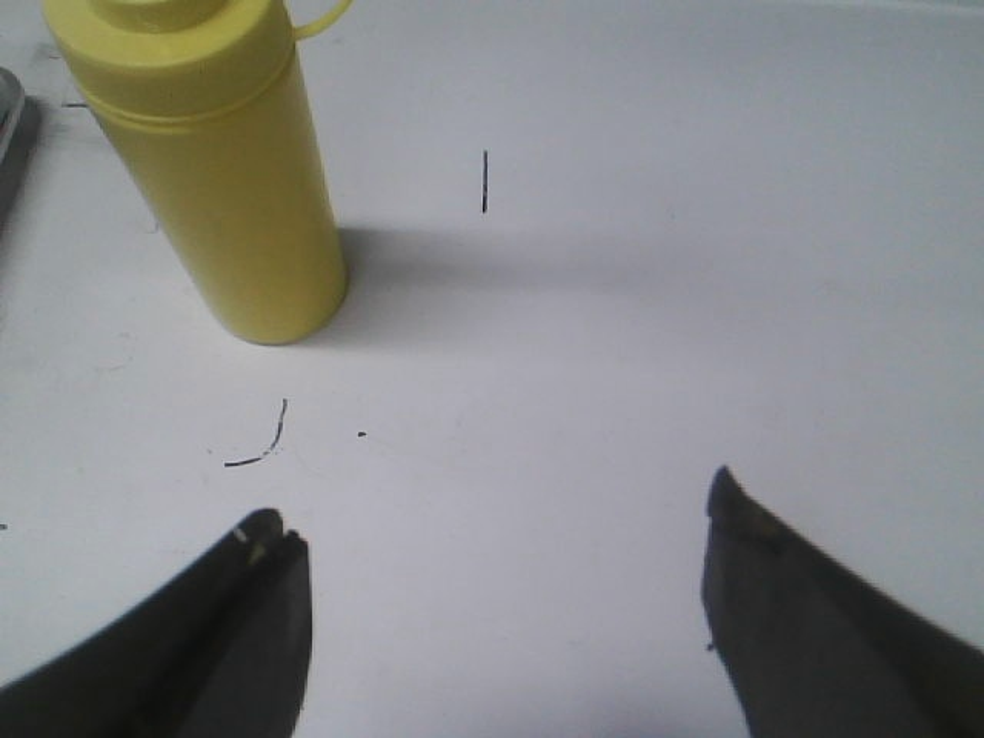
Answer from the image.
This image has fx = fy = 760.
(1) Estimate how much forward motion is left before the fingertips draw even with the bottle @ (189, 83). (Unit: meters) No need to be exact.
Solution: Something like 0.12 m.
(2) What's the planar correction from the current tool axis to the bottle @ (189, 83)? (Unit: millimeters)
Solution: Go 84 mm left and 66 mm up.
